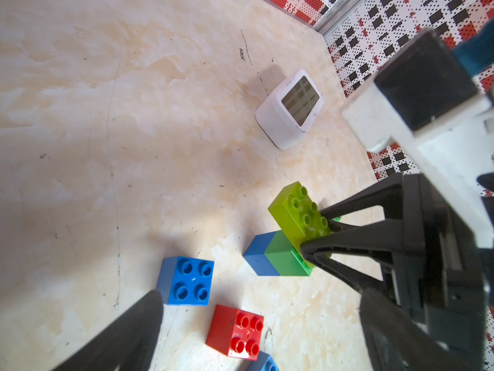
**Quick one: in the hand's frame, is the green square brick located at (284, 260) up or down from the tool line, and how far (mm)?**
down by 61 millimetres

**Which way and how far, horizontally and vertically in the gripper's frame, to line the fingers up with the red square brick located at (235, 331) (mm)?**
left by 21 millimetres, then down by 93 millimetres

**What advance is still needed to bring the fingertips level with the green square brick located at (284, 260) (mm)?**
82 millimetres

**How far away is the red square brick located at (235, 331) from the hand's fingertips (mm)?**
103 millimetres

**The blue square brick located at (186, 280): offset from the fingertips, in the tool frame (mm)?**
left by 57 millimetres, then down by 45 millimetres, then forward by 48 millimetres

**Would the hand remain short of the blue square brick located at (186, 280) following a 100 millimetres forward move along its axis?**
no

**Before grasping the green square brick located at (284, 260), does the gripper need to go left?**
no

